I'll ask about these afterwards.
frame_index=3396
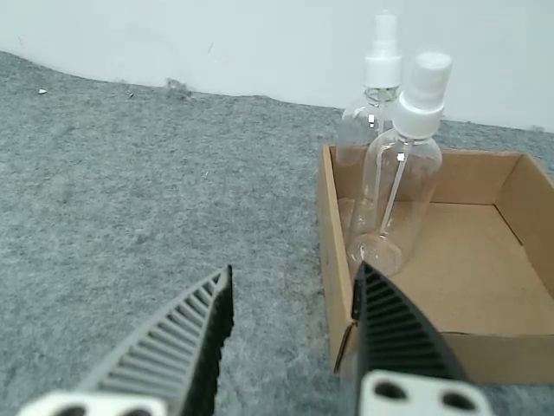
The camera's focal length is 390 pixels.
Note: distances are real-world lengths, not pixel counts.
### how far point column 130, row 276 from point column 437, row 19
Around 14.5 inches

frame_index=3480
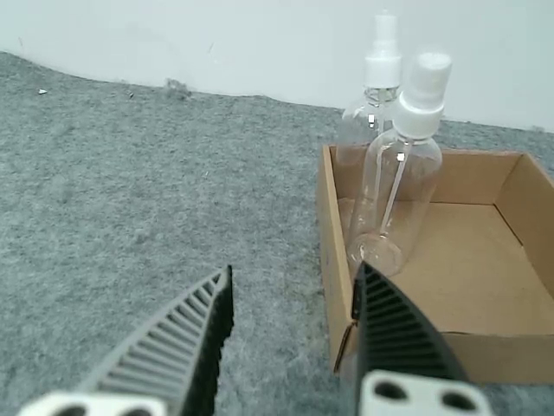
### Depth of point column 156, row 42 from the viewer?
Around 18.3 inches

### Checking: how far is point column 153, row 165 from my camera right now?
Around 15.0 inches

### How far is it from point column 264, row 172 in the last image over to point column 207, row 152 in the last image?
Around 2.6 inches

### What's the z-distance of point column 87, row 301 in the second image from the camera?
Around 10.8 inches

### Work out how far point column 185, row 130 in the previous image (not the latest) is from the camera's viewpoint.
Around 16.8 inches

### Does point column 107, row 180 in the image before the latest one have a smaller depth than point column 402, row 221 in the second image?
No

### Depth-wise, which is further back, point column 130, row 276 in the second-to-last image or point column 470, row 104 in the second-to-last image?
Point column 470, row 104 in the second-to-last image

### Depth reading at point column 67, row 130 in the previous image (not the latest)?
Around 16.5 inches

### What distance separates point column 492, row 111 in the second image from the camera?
Around 17.5 inches

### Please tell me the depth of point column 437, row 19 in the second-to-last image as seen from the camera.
Around 15.2 inches

